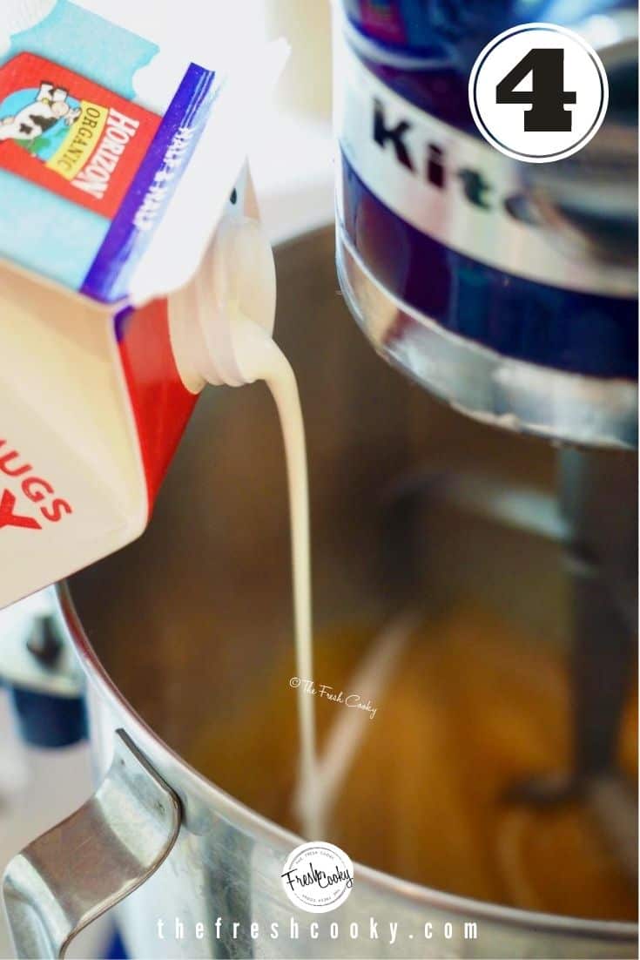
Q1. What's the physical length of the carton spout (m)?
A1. The estimated length of the carton spout is 0.033 meters.

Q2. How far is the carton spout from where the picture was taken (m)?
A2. The carton spout sits 0.355 meters from the camera.

